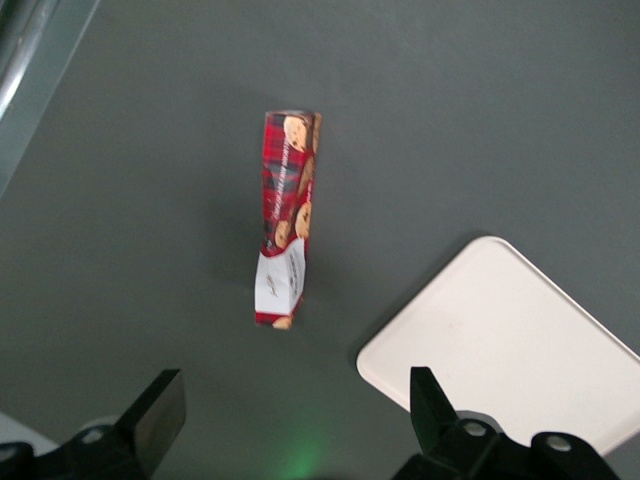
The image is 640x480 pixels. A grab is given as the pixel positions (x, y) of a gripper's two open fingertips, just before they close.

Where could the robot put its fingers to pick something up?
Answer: [[250, 218], [309, 224]]

